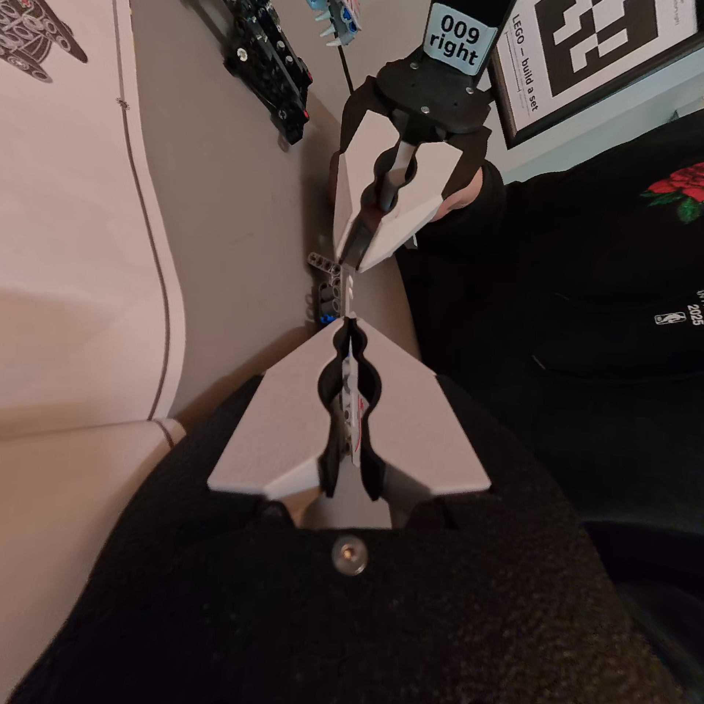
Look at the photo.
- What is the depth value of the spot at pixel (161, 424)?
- 8.7 cm
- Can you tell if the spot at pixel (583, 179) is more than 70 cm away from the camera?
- nope
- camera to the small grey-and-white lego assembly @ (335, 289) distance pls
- 16.2 cm
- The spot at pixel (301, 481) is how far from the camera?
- 6.7 cm
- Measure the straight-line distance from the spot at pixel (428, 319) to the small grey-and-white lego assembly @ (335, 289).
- 18.4 cm
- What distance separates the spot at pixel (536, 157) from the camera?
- 209.5 cm
